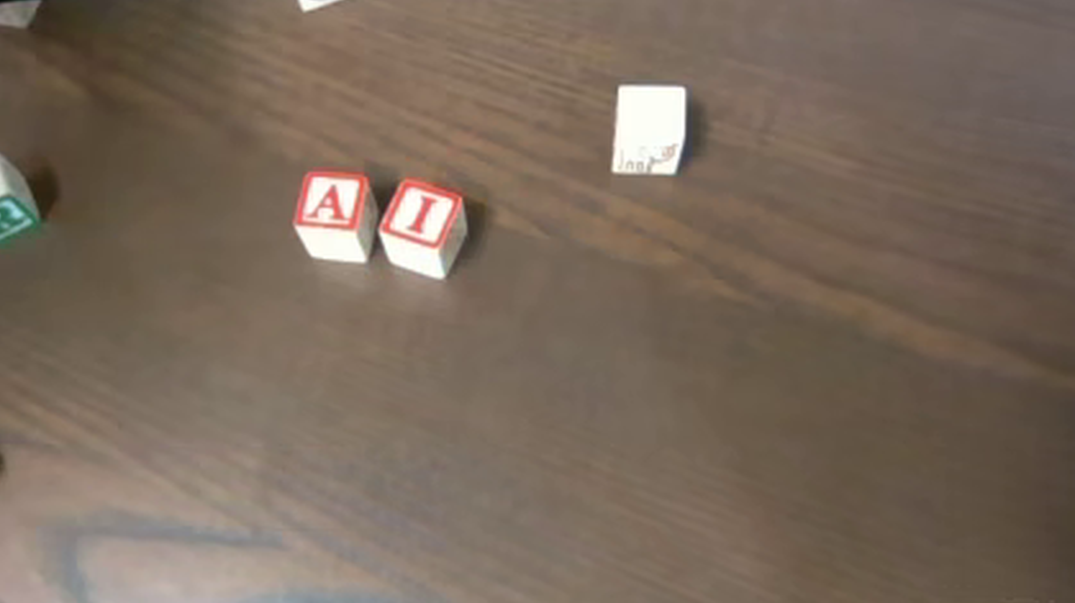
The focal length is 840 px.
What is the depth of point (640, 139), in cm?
37.7
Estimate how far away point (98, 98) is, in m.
0.456
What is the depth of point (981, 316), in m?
0.362
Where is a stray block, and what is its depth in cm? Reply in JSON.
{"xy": [427, 224], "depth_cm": 37.3}
